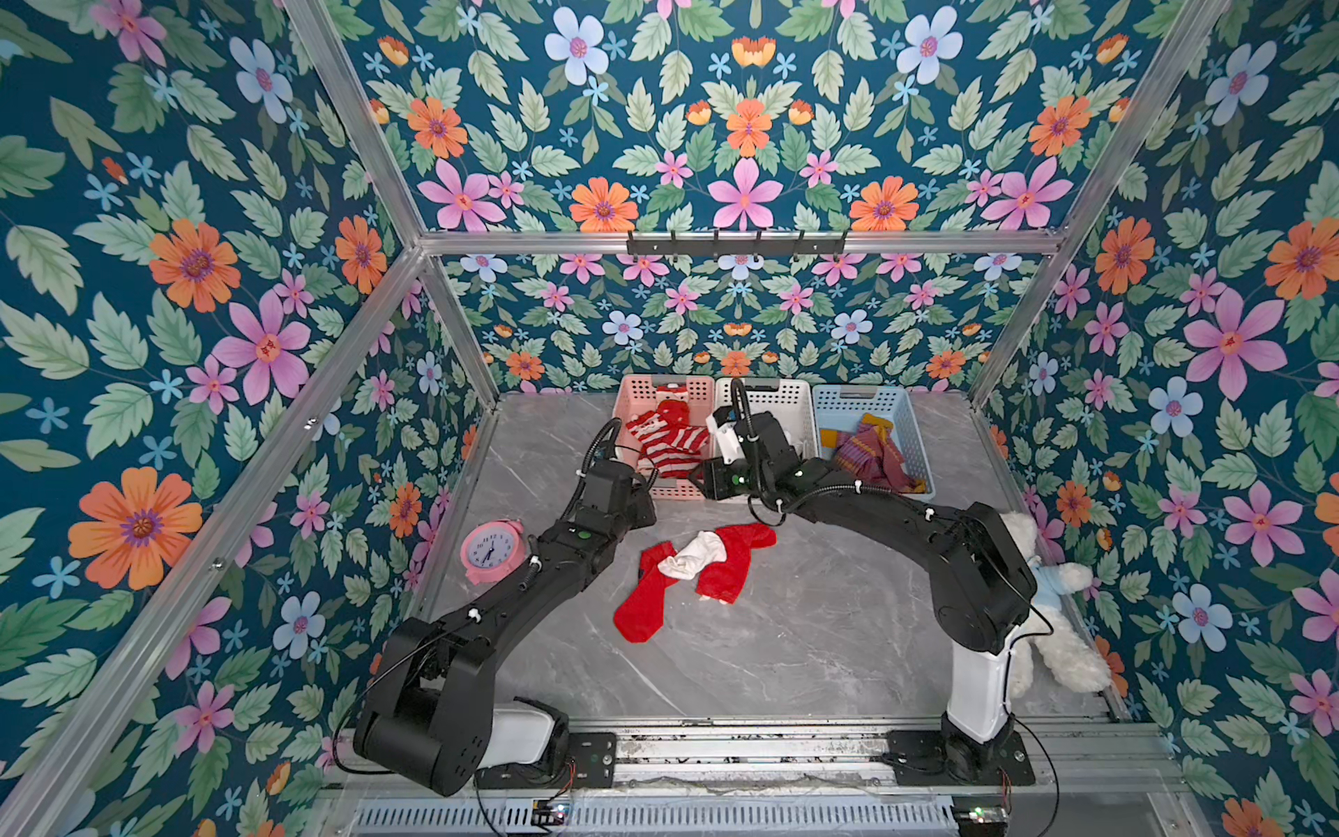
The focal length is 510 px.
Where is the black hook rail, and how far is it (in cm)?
(836, 248), 93.7 cm
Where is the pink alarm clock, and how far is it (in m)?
(487, 547), 0.943 m
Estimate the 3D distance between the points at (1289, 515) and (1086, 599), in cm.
38.2
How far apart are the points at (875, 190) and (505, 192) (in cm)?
64.6
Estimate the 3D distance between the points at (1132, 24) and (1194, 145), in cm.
19.0
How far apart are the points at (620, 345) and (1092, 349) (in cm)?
91.6
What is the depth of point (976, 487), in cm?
106.4
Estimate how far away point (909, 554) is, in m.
0.548
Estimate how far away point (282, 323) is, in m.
0.677
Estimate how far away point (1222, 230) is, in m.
0.678
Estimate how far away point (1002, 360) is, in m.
1.160
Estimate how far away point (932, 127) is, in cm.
81.2
